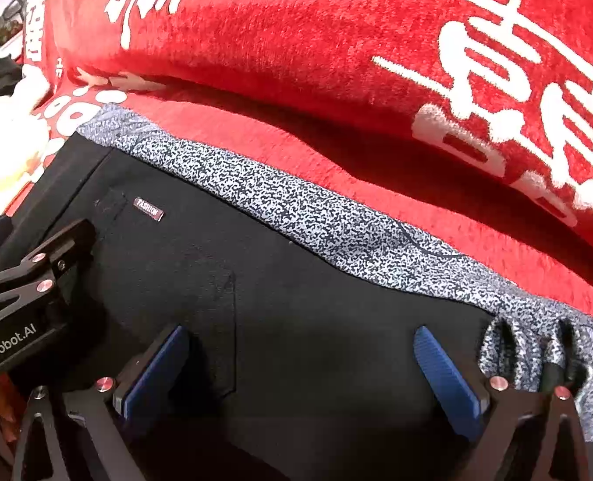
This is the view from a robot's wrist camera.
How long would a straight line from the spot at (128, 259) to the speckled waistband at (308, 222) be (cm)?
around 9.1 centimeters
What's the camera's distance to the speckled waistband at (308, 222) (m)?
around 0.129 meters
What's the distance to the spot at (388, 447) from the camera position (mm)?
around 77 millimeters
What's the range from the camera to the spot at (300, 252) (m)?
around 0.131 meters
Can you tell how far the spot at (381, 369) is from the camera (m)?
around 0.099 meters
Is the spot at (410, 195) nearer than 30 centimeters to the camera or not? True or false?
true
